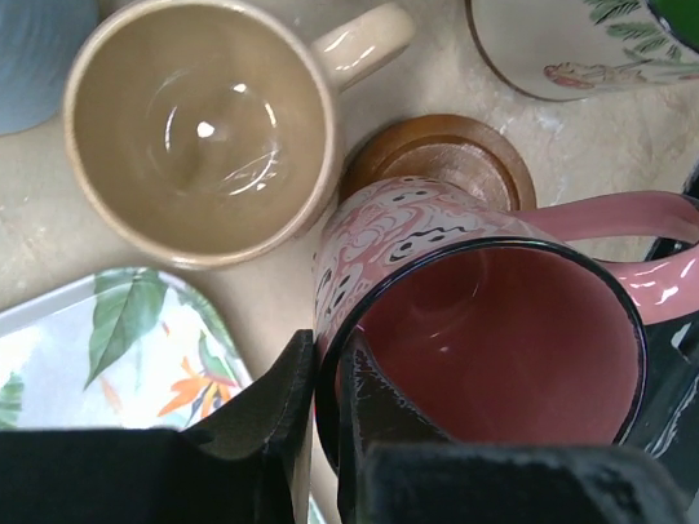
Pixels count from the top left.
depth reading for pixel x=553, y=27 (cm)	19
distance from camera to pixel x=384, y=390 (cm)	10
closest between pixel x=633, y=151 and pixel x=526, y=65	pixel x=526, y=65
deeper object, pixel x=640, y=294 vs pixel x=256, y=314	pixel x=256, y=314
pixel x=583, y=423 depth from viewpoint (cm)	15
